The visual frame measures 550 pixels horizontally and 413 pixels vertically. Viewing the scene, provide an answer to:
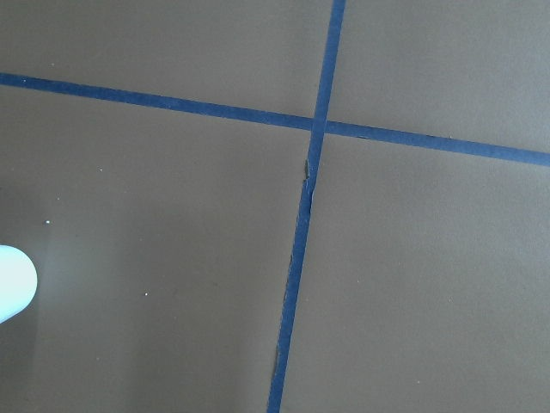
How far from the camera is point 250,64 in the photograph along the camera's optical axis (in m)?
0.320

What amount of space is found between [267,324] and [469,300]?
0.526ft

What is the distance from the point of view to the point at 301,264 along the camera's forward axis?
1.038ft

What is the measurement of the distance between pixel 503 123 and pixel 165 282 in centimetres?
29.7

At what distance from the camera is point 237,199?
31.9 cm

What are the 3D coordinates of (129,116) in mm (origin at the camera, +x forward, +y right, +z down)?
(322, -119, -72)

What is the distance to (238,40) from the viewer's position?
0.321 metres

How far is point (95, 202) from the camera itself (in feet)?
1.056

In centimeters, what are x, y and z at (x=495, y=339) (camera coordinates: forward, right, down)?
(31.1, 17.2, 10.5)

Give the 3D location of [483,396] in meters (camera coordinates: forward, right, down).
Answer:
(0.311, 0.163, 0.150)

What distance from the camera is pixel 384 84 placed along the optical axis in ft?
1.038

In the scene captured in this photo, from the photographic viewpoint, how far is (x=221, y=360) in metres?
0.317

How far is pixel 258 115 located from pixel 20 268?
8.52 inches

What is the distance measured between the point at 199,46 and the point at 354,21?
4.96 inches

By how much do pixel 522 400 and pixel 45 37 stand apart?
1.579ft

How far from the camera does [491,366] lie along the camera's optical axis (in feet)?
1.020

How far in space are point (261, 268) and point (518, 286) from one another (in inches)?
7.97

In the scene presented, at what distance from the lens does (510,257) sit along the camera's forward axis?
0.312m
